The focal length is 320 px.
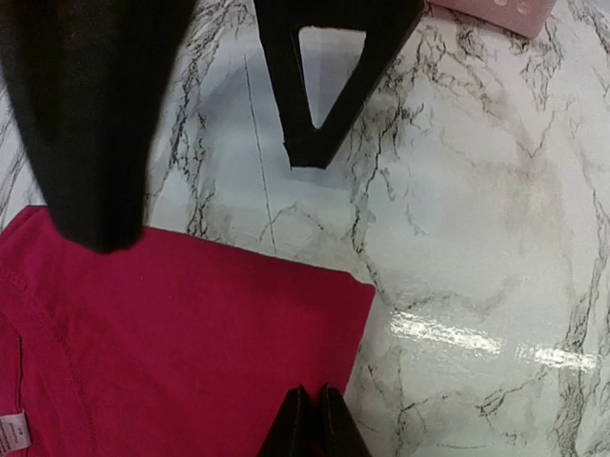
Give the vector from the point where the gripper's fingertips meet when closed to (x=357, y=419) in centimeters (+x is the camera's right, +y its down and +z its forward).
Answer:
(1.8, 2.2, 2.2)

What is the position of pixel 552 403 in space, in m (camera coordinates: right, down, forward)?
(0.105, 0.073, 0.099)

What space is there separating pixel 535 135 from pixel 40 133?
0.18m

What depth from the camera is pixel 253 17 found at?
184 millimetres

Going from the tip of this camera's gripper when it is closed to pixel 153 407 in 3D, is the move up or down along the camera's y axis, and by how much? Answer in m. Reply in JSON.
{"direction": "down", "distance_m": 0.019}

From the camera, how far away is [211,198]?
0.15m

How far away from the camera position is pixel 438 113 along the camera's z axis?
14.2 centimetres

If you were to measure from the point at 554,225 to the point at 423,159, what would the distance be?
0.229ft

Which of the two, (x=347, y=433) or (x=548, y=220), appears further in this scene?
(x=548, y=220)

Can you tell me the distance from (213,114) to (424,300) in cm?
14.3

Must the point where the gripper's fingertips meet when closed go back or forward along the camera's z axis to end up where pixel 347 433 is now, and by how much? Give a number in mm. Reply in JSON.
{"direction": "back", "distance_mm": 28}

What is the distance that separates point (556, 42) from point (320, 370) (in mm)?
237

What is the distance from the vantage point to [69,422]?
0.361 feet

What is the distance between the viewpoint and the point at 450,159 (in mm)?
135

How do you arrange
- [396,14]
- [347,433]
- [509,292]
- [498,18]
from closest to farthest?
[347,433] < [396,14] < [509,292] < [498,18]

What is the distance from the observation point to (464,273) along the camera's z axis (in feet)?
0.40

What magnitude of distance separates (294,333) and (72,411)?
122 mm

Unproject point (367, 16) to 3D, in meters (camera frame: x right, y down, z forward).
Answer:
(0.021, -0.081, 0.099)

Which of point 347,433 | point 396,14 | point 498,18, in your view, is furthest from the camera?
point 498,18

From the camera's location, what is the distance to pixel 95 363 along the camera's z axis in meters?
0.12

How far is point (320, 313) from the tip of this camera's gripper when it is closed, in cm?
3.5

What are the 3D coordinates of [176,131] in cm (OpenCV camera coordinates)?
(-7.7, -5.9, 16.8)

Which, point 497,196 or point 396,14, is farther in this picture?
point 497,196

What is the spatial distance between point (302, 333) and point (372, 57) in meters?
0.10

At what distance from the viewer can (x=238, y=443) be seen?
0.344 ft

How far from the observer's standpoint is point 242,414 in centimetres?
10.8
